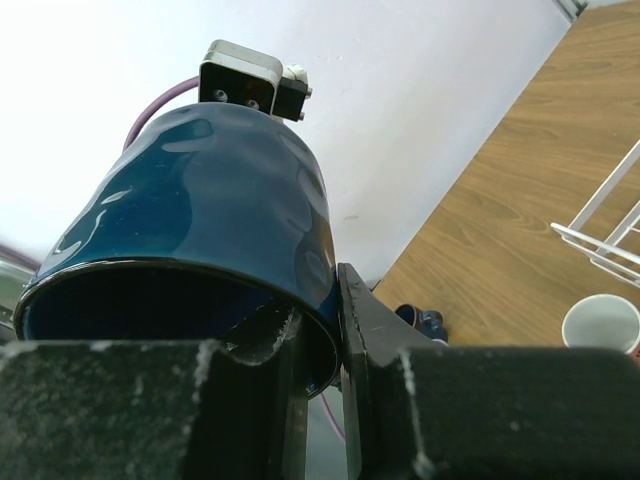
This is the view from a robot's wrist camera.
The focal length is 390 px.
Query: The spot at x=606, y=123 or the spot at x=261, y=235, which one's closer? Answer in a sentence.
Result: The spot at x=261, y=235 and the spot at x=606, y=123 differ in depth, and the closer of them is the spot at x=261, y=235.
Query: From the camera, how far is the spot at x=412, y=163? Answer in a sentence.
Result: The camera's distance to the spot at x=412, y=163 comes out to 81.8 cm.
Query: Give me the range from the camera to the spot at x=110, y=118. Answer in a sentence.
Result: Measured from the camera, the spot at x=110, y=118 is 66.8 cm away.
Query: Give the depth of the spot at x=286, y=252 relative to the camera. Answer in a sentence.
Result: The estimated depth of the spot at x=286, y=252 from the camera is 10.2 cm.
Query: What's the camera's distance to the spot at x=546, y=299? Answer in a sentence.
Result: The depth of the spot at x=546, y=299 is 52.8 cm.
Query: The spot at x=37, y=223 — depth? Answer in a sentence.
Result: The z-distance from the camera to the spot at x=37, y=223 is 69.8 cm.
Query: What's the length of the vector from the spot at x=286, y=252 to the spot at x=37, y=223? Answer in a sentence.
Result: The straight-line distance between the spot at x=286, y=252 and the spot at x=37, y=223 is 79.3 cm.
